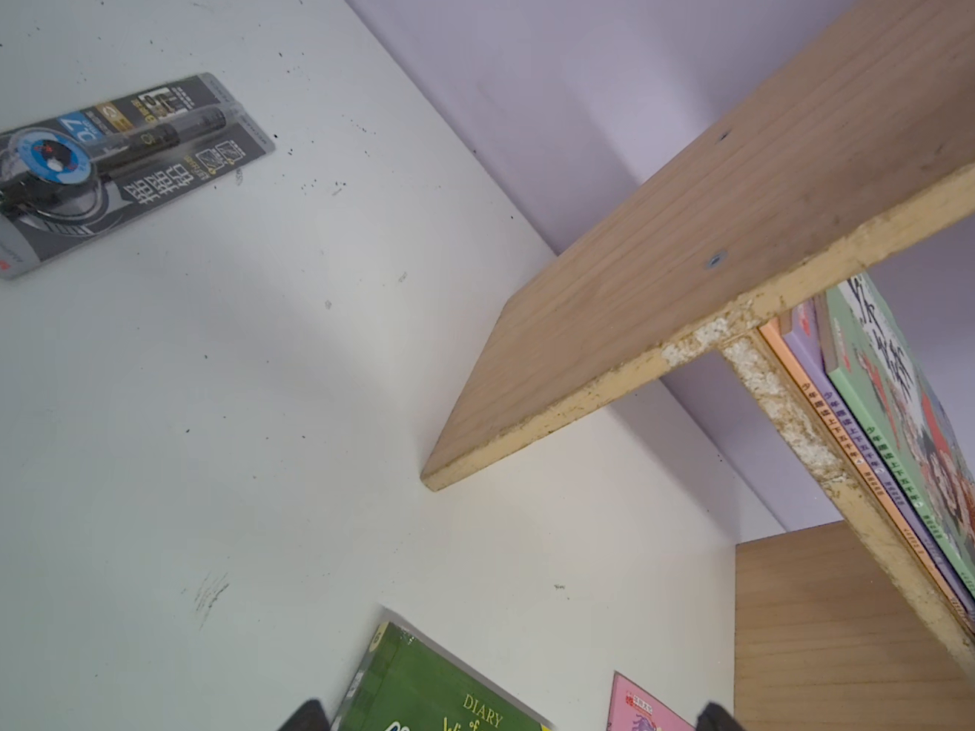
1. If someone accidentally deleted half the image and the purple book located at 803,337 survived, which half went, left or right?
left
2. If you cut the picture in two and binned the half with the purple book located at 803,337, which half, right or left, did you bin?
right
